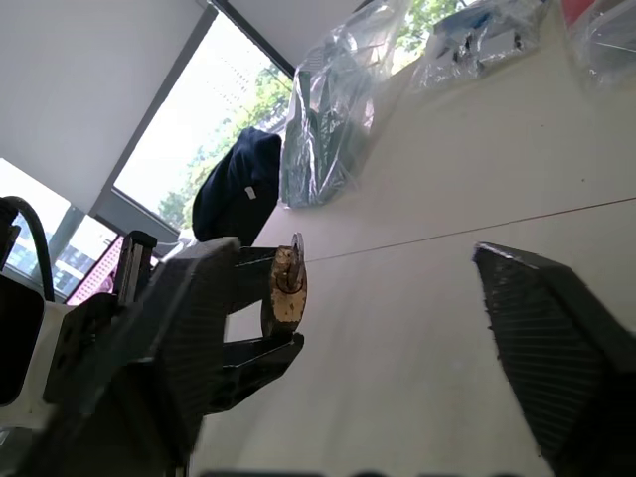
* **more distant of pixel 356,282 / pixel 385,19:** pixel 385,19
* **pixel 211,268 camera range:** 8.0 cm
* **camera-to-pixel 213,312 distance:** 7.9 cm
* **estimated depth of pixel 563,380:** 6.7 cm
* **pixel 366,111 z-depth:** 52.0 cm
* **spatial distance pixel 356,282 to pixel 213,312:** 27.0 cm
* **pixel 397,103 z distance from camera:** 48.7 cm
* **range pixel 366,111 to pixel 385,19:** 13.3 cm
